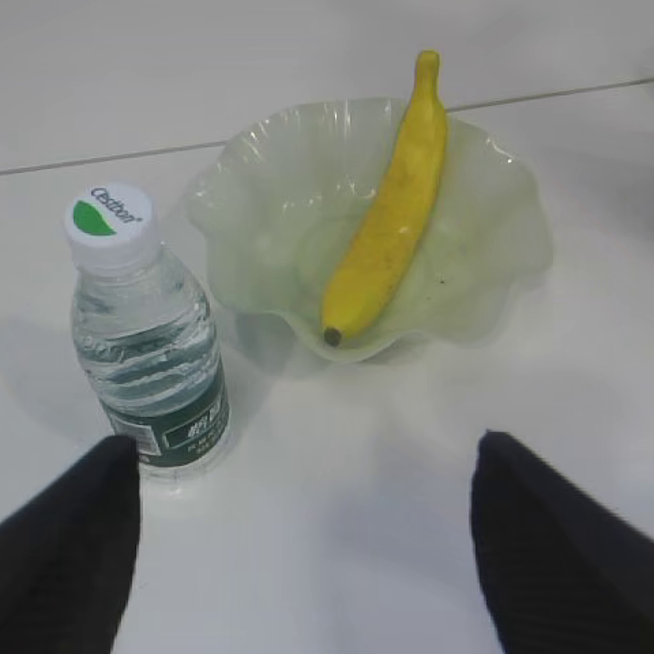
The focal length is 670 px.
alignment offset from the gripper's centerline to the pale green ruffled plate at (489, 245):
Right 121 millimetres, then down 46 millimetres.
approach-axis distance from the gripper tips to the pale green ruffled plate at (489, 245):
312 millimetres.
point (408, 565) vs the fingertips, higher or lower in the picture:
Lower.
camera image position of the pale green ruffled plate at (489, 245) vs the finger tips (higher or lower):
Higher.
